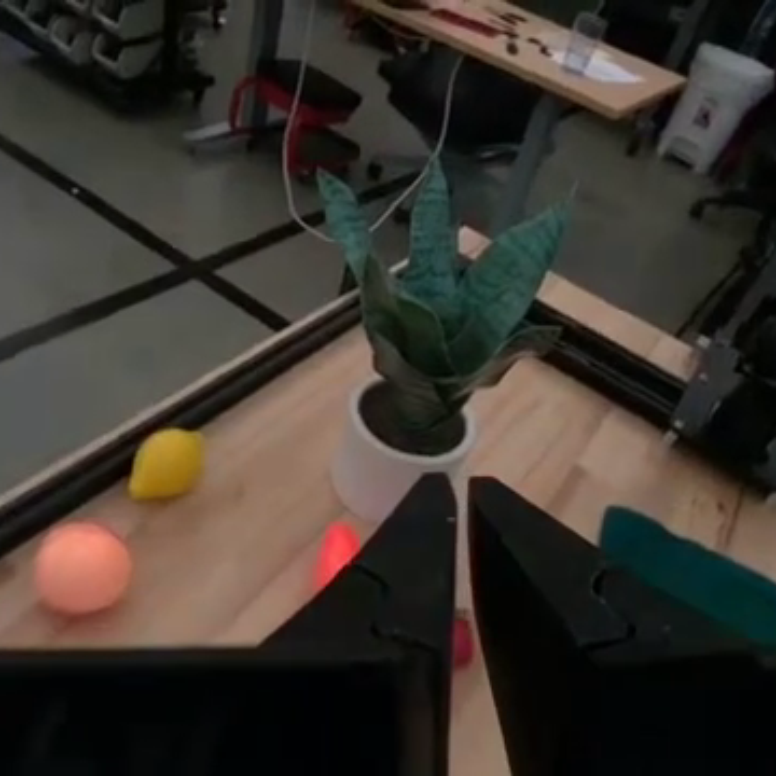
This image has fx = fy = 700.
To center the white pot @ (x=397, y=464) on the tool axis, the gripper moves 0.012 metres left and 0.151 metres down.
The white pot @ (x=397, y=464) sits 0.476 metres from the camera.
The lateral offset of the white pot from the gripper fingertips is 0.012 metres left.
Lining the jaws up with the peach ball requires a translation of 0.189 metres left and 0.170 metres down.
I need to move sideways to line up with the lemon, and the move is 0.168 metres left.
